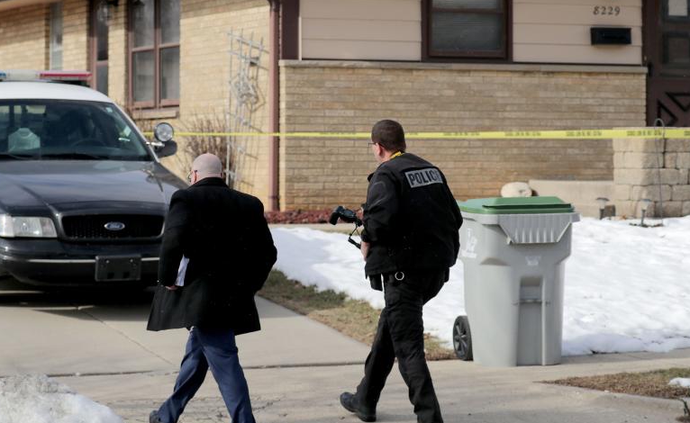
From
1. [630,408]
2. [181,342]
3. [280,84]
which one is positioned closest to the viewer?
[630,408]

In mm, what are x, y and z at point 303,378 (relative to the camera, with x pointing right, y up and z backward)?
(-266, -1060, -16215)

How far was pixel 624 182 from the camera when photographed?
29.8 meters

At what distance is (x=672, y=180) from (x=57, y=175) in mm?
10642

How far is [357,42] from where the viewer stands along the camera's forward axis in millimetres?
32819

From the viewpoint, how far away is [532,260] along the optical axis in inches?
664

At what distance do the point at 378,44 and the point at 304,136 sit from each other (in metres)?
1.63

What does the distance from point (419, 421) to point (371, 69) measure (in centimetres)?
1990

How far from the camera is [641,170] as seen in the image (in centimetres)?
2920

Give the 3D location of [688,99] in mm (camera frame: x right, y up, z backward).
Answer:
(4789, 1563, -35644)

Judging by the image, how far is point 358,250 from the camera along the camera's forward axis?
2556cm

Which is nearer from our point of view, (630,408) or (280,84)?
(630,408)

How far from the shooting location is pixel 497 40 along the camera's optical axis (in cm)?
3395

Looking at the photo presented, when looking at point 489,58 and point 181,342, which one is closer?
point 181,342

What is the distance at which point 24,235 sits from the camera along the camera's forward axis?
19227 mm

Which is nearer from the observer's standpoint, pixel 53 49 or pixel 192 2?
pixel 192 2

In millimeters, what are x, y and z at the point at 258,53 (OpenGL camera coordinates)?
(-1126, 2070, -33471)

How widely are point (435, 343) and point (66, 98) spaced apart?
583 cm

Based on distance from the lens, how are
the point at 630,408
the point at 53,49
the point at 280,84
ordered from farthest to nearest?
the point at 53,49
the point at 280,84
the point at 630,408

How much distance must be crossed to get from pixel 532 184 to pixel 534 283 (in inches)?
650

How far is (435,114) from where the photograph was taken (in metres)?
33.5

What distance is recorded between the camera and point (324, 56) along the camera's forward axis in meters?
32.7

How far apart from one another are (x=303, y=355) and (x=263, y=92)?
15871 millimetres
